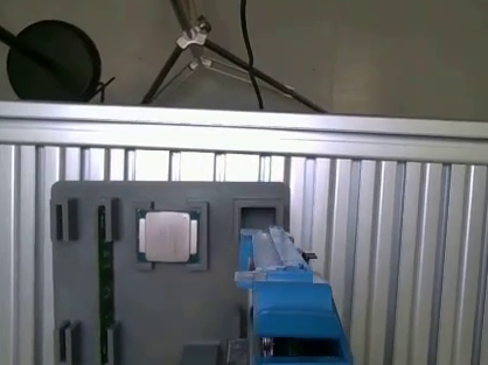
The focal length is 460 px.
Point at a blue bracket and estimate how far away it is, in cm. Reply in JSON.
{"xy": [301, 358], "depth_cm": 9.6}
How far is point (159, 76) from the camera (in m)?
0.925
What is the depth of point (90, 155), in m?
0.399
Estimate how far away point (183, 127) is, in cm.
39.8
